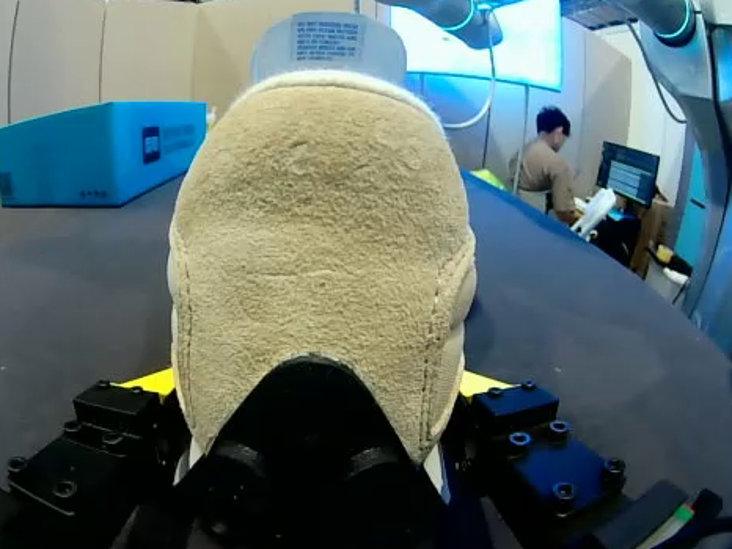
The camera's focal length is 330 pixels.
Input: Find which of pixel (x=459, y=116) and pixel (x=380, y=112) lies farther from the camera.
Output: pixel (x=459, y=116)
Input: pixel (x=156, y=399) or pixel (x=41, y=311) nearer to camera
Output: pixel (x=156, y=399)
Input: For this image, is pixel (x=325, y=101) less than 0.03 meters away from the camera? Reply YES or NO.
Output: NO
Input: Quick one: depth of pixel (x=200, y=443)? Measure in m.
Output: 0.072
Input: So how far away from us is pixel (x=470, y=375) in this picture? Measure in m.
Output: 0.108
